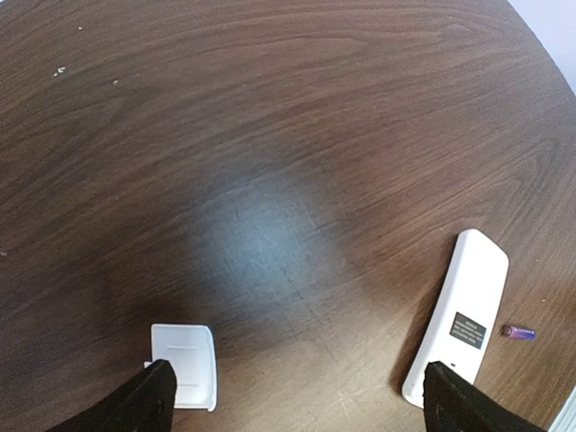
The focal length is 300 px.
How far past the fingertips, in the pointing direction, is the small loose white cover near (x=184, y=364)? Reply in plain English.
It's 38 mm.
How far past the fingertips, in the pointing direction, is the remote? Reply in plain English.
It's 76 mm.
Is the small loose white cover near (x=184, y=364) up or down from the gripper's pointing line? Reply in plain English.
Move the gripper down.
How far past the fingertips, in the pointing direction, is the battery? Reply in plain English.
It's 85 mm.
